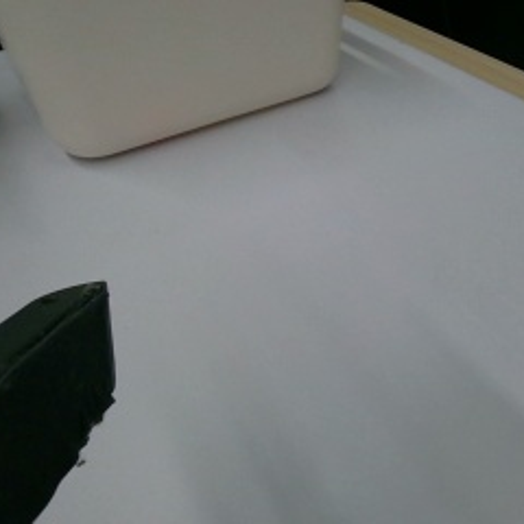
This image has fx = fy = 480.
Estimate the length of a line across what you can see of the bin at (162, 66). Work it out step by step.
True size ~ 23.2 cm
Edge pixels: (22, 79), (332, 79)
Apparent size = 332 - 22 = 310 px
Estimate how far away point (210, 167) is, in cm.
34.2
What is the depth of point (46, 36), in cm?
27.1
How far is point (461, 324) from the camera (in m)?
0.240
